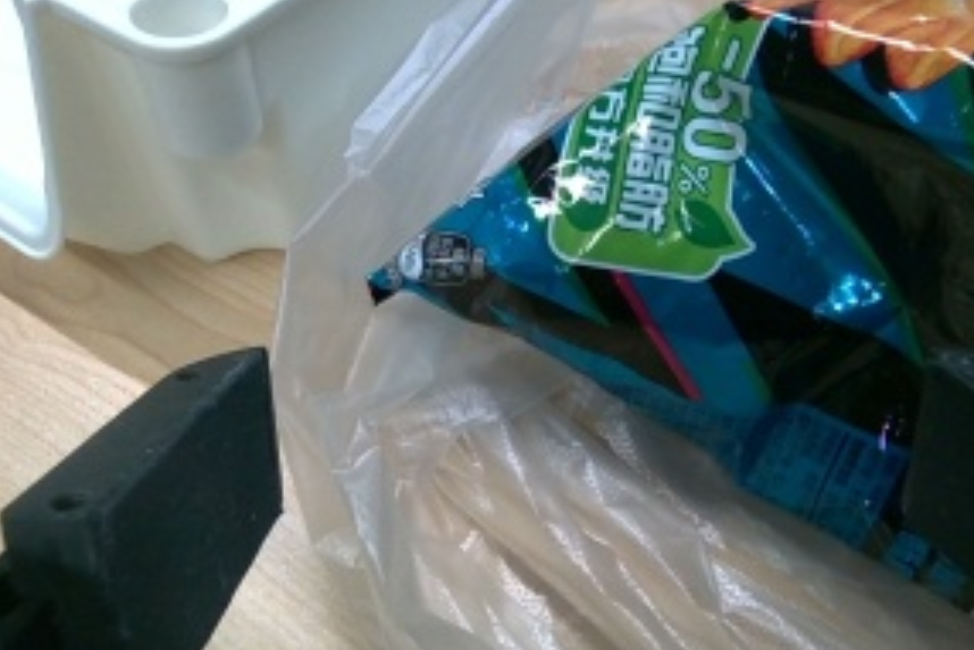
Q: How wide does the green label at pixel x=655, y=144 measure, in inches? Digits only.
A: 1.3
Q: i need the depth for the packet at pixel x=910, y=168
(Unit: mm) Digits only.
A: 115
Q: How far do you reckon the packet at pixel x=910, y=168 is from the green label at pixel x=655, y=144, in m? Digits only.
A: 0.041
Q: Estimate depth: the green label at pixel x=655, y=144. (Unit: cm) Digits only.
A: 13.2
